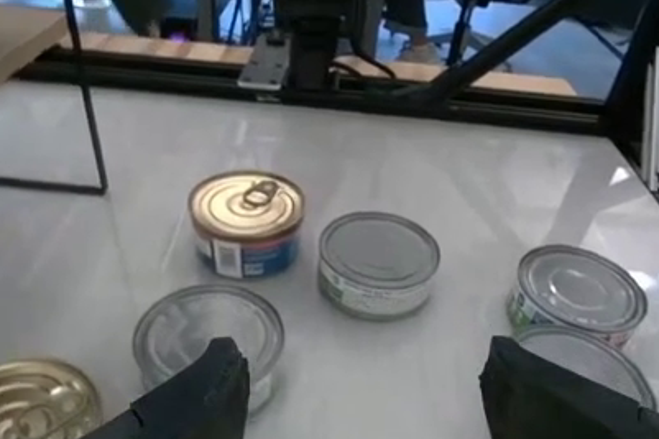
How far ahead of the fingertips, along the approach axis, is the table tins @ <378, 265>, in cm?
25.3 centimeters.

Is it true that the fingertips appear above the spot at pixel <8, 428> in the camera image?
Yes.

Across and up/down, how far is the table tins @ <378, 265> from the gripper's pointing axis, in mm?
Right by 33 millimeters, down by 64 millimeters.

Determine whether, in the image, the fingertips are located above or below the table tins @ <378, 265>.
Below.

